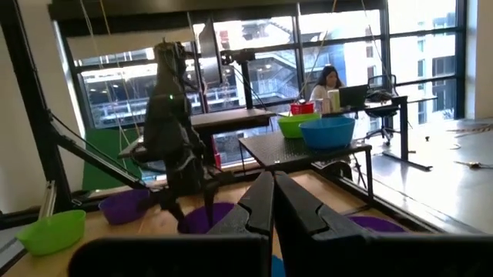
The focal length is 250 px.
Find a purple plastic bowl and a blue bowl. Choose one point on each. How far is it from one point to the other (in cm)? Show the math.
Purple plastic bowl: pixel (194, 221), depth ~ 48.4 cm
Blue bowl: pixel (327, 131), depth ~ 49.0 cm
Offset across the image ~ 31.3 cm
Depth offset = 49.0 - 48.4 = 0.6 cm
Distance = sqrt(offset across the image**2 + depth offset**2) = sqrt(31.3**2 + 0.6**2) = 31.3 cm
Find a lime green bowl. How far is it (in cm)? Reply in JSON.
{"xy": [55, 231], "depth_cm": 51.3}
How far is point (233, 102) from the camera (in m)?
3.48
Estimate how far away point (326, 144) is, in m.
0.50
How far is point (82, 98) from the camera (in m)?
3.19
